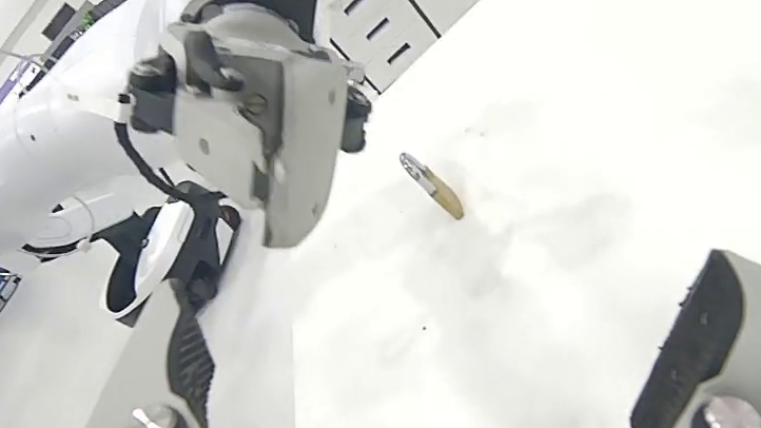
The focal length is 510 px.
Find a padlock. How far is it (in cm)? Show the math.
Position in the image: (431, 182)
Endpoints: (401, 153), (463, 215)
Size in the image = √((463 - 401)² + (215 - 153)²) = 88 px
Real size ≈ 7.2 cm
Distance from the camera = focal length · real size / size in the image = 510 · 7.2 / 88 = 41.7 cm
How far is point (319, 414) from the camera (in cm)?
39.6
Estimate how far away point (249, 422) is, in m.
1.726
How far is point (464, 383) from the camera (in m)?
0.314
